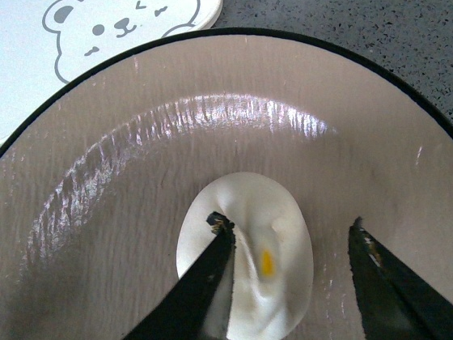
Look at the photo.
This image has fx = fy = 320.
With respect to the fingers, the plate at 389,172 is located on the right.
The alignment correction needed for the bun at 246,265 in the gripper frame is 1.3 centimeters left and 1.2 centimeters down.
Relative to where the jaws point in the wrist view, the plate at 389,172 is 0.5 centimeters up.
